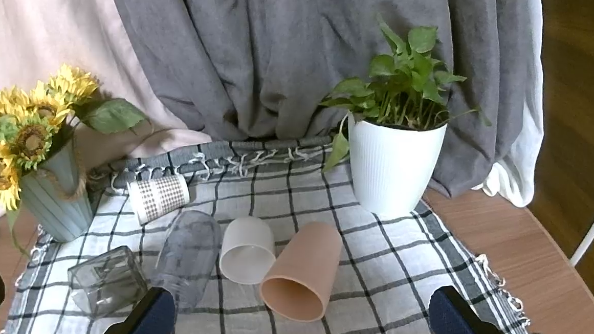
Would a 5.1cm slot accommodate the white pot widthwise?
No
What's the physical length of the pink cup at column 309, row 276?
12.1cm
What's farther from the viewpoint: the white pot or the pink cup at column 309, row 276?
The white pot
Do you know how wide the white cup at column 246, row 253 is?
6.3cm
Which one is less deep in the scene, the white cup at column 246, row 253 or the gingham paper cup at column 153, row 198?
The white cup
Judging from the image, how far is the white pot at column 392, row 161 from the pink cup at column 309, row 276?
19.0cm
